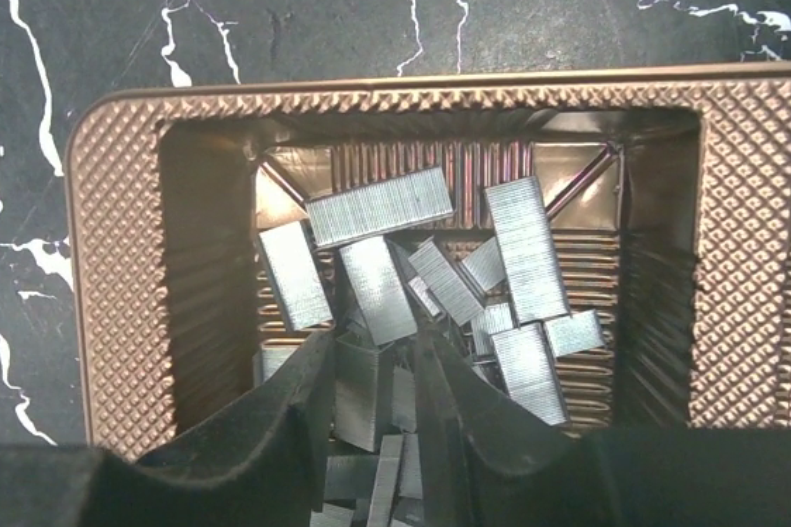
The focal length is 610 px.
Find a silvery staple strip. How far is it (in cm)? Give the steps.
Position in the image: (515, 199)
Opposite edges: (511, 182), (543, 319)
Size in pixels = √((543 - 511)² + (319 - 182)²) = 141 px
True size ≈ 3.4 cm
Depth = focal length · true size / size in pixels = 610 · 3.4 / 141 = 14.7 cm
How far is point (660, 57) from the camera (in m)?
0.144
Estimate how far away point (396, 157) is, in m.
0.147
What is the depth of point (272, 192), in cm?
15.4
